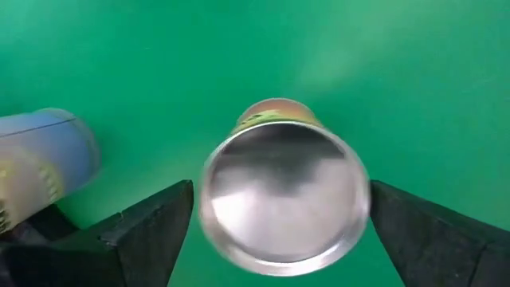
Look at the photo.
fingertips to the blue can at 40,172 along approach axis (m): 0.049
the blue can at 40,172 lateral side: left
measured fingertip distance to the orange-labelled can at 284,198 (m): 0.007
